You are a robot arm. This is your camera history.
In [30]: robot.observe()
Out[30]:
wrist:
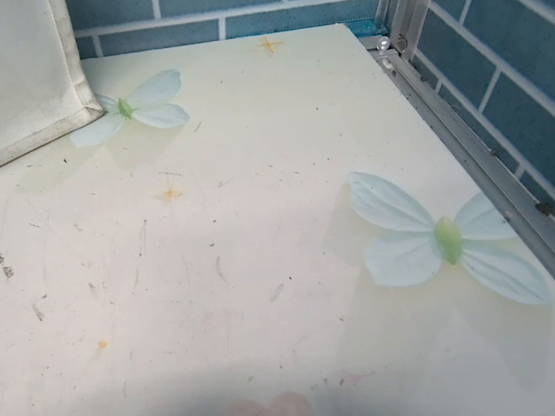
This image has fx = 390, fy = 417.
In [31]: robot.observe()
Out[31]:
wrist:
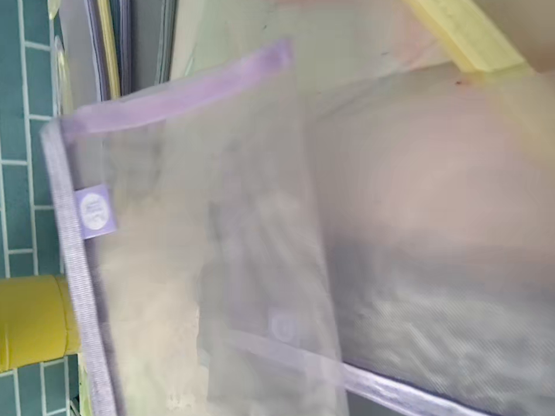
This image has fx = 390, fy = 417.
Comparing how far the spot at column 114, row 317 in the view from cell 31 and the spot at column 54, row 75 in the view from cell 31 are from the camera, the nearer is the spot at column 114, row 317 in the view from cell 31.
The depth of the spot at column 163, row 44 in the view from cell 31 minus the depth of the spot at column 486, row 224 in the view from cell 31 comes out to 159 millimeters.
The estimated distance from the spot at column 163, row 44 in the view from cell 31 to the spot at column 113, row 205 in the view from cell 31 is 221 millimeters.
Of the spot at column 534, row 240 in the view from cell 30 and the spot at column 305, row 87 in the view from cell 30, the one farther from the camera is the spot at column 305, row 87 in the view from cell 30.
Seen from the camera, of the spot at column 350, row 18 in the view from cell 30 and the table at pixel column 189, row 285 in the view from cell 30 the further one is the spot at column 350, row 18 in the view from cell 30.
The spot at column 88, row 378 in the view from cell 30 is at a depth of 161 millimeters.
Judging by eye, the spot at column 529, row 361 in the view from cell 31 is 158 millimeters from the camera.
